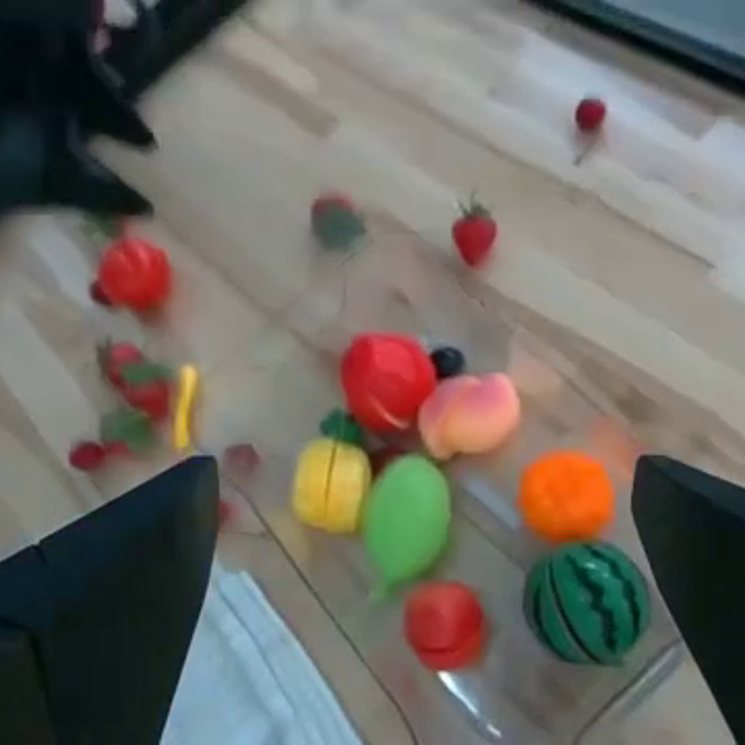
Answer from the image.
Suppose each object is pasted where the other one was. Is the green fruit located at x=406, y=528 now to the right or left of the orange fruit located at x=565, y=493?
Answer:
Right
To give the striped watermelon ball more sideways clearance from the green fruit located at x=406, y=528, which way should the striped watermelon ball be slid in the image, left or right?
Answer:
Right
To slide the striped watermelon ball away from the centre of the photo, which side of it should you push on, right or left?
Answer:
Left
